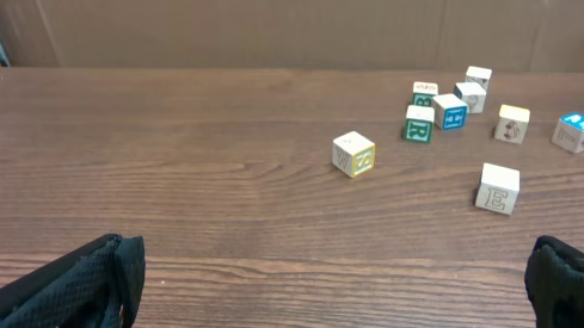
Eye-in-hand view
How far the fingers are from the butterfly cube at column 575, row 136?
=> Around 0.420 m
How far the fingers are from the white printed cube at column 500, row 178?
=> Around 0.289 m
How far the fingers are from the cream cube at column 468, row 90?
=> Around 0.443 m
